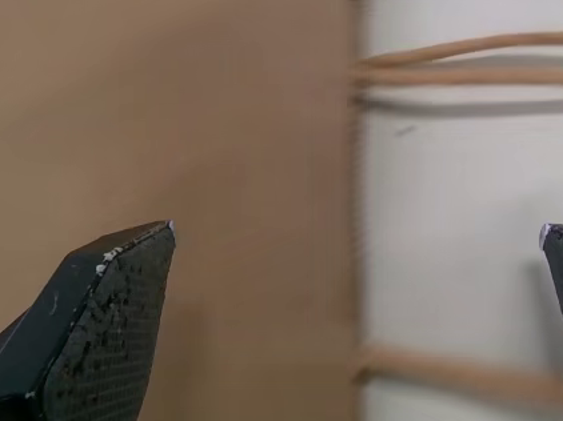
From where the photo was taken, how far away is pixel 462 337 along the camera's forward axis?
0.101 metres

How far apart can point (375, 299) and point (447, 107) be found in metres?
0.048

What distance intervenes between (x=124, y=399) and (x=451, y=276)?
0.217 ft

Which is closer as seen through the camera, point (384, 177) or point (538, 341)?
point (538, 341)

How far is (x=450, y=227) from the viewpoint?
110mm

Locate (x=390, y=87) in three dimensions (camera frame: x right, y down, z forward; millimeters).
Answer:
(27, -31, 131)

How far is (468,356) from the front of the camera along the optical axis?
9.9cm

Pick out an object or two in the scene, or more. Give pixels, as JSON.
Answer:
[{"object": "paper bag", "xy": [118, 89]}]

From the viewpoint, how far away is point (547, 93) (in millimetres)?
113

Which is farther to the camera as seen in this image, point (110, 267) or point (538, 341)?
point (538, 341)

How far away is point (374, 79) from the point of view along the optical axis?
131 mm

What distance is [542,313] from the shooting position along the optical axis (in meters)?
0.098

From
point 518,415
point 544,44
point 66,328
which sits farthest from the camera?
point 544,44

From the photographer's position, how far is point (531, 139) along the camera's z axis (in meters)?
0.110

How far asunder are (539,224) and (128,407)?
8.3cm

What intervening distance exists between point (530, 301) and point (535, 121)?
40 mm

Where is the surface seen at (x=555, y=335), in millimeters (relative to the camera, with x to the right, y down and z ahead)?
(52, 24, 96)

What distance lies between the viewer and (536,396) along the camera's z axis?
0.093m
